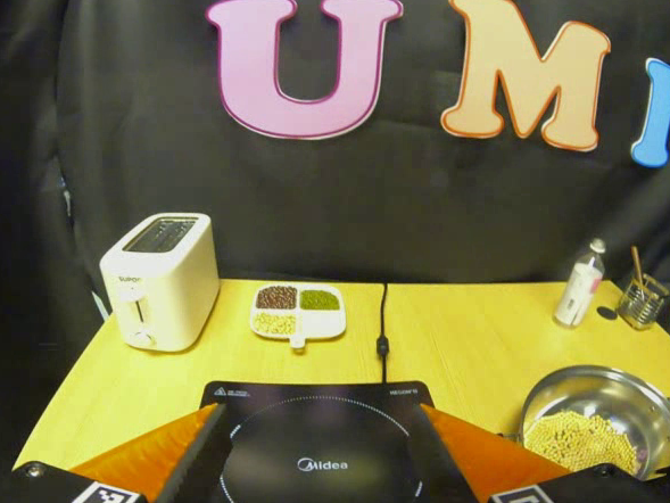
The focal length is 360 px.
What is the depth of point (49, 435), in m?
0.306
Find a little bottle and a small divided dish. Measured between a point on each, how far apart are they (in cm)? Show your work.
Little bottle: pixel (586, 277), depth ≈ 51.9 cm
Small divided dish: pixel (298, 308), depth ≈ 61.5 cm
Difference across the image ≈ 51.1 cm
Depth difference = 61.5 - 51.9 = 9.6 cm
Straight-line distance = √(difference across the image² + depth difference²) = √(51.1² + 9.6²) = 52.0 cm
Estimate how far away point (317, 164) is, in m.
0.599
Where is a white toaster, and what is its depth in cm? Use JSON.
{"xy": [156, 265], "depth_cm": 44.8}
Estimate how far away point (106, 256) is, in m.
0.457
